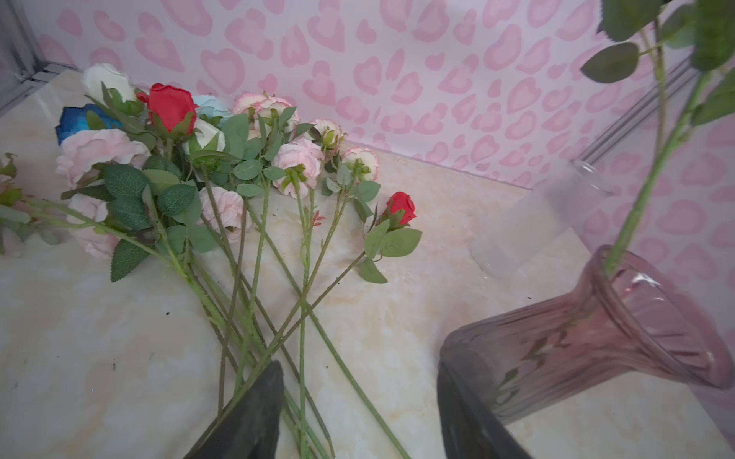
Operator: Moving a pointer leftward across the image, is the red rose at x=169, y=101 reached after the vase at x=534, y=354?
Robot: Yes.
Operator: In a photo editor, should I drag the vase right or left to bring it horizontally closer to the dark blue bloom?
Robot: Left.
